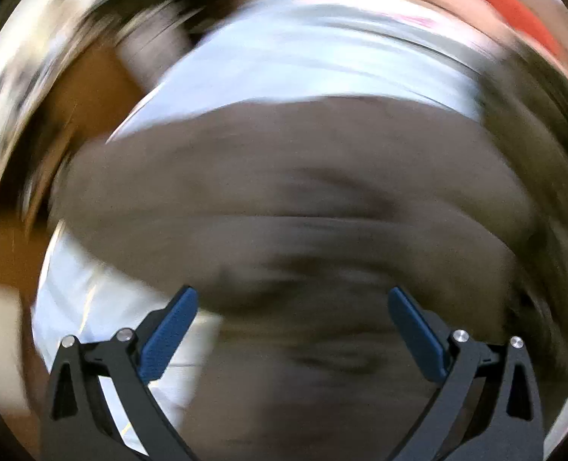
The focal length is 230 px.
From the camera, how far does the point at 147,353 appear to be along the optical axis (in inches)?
2.58

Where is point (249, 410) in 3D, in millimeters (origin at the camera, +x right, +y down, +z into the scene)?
(-27, 136, 134)

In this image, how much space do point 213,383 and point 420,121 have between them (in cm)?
29.7

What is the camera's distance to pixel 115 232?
7.24 inches

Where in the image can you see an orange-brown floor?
(11, 252)

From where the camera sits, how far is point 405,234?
157 millimetres

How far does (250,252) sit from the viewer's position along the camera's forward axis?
157mm

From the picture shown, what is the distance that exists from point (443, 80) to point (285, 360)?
0.41m

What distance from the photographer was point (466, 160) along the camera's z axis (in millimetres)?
167

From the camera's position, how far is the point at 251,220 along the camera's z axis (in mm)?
165

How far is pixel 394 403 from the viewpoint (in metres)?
0.13

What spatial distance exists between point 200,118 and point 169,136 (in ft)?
0.12

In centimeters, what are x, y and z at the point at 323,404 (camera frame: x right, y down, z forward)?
(2.8, 13.1, 13.6)

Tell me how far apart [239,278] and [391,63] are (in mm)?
350

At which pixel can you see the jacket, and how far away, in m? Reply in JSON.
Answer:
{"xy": [291, 191], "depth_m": 0.169}

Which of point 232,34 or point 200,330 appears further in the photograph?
point 232,34

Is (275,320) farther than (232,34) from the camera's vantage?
No

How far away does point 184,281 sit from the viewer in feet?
0.54
